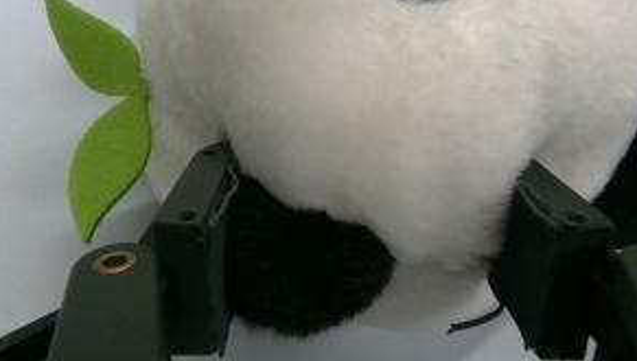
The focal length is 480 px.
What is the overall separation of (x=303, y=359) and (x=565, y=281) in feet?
0.27

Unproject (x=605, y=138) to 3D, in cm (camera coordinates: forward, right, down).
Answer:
(9.4, 5.7, -0.8)

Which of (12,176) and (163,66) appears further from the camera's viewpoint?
(12,176)

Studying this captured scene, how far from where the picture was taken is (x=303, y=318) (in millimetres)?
90

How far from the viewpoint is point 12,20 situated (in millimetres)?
158

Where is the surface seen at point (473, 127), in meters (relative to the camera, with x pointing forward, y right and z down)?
(0.085, 0.028, -0.009)

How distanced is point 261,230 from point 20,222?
7.9cm

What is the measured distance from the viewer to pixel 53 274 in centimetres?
12.2

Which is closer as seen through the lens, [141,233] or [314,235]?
[314,235]

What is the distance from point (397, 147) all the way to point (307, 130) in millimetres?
18

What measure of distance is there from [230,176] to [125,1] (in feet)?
0.43

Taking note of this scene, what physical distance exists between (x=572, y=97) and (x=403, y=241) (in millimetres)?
41

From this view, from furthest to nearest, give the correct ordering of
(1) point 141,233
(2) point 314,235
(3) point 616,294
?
(1) point 141,233
(2) point 314,235
(3) point 616,294

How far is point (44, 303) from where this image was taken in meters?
0.12

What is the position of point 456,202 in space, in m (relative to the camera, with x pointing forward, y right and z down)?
(0.084, 0.024, 0.004)

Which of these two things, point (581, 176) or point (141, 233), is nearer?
point (581, 176)

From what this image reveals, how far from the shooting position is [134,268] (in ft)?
0.22

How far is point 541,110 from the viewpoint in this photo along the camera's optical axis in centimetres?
8.5

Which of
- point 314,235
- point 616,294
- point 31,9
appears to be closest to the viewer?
point 616,294

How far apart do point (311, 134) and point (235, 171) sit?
0.064 ft

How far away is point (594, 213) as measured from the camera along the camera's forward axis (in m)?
0.07

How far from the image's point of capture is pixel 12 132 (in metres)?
0.14

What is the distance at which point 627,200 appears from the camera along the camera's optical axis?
0.12 m
